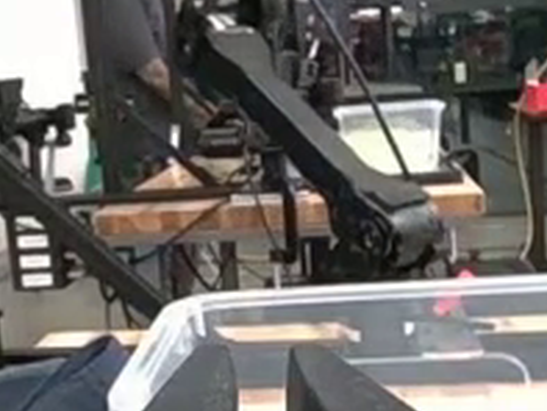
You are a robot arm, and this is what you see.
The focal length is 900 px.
- extra camera distance the spot at (x=309, y=212) compared to the spot at (x=195, y=6) (m): 0.8
- camera depth of the spot at (x=12, y=51) (m): 3.7
- the spot at (x=440, y=181) depth beyond the spot at (x=451, y=359) (m): 1.3
- the spot at (x=12, y=51)–the spot at (x=451, y=359) distance (m): 3.6
